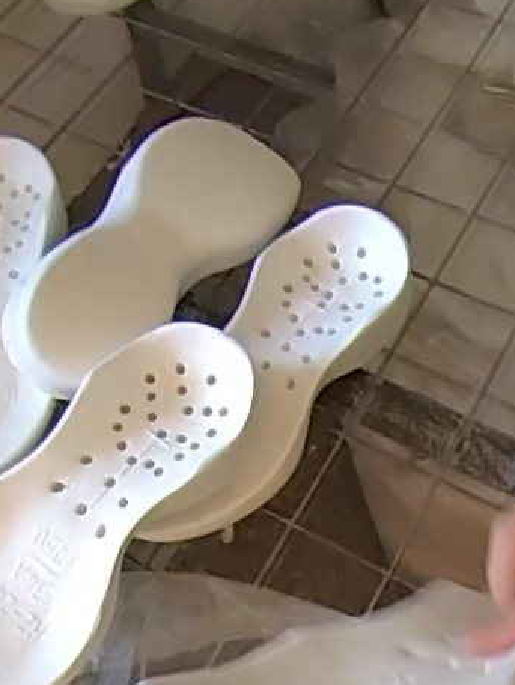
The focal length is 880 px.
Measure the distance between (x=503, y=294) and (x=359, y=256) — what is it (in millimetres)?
235

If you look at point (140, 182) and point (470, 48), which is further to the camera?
point (470, 48)

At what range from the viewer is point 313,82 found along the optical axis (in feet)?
4.834

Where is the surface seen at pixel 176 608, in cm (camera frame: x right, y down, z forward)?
(-4.7, 15.4, 50.5)

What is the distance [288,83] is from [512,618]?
4.170ft

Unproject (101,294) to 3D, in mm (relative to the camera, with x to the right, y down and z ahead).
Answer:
(-98, -30, 562)

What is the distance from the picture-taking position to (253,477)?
0.526 m

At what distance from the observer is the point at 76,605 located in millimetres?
463

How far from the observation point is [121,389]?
1.691ft

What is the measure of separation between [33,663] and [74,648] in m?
0.023

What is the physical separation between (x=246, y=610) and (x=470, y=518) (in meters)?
0.155

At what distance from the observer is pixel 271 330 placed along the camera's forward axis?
569mm

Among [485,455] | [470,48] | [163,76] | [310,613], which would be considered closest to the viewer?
[310,613]

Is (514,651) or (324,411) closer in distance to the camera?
(514,651)

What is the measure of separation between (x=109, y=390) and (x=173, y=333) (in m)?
0.050

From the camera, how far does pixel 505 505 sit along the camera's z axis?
0.538m

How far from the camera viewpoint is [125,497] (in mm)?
484

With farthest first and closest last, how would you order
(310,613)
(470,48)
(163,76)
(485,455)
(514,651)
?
(163,76), (470,48), (485,455), (310,613), (514,651)

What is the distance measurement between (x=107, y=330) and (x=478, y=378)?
0.487 m

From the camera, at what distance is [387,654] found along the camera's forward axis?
0.336 metres

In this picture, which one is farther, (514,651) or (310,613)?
(310,613)

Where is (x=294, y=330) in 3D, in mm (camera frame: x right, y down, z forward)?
(24, -7, 568)

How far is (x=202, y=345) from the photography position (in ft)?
1.683
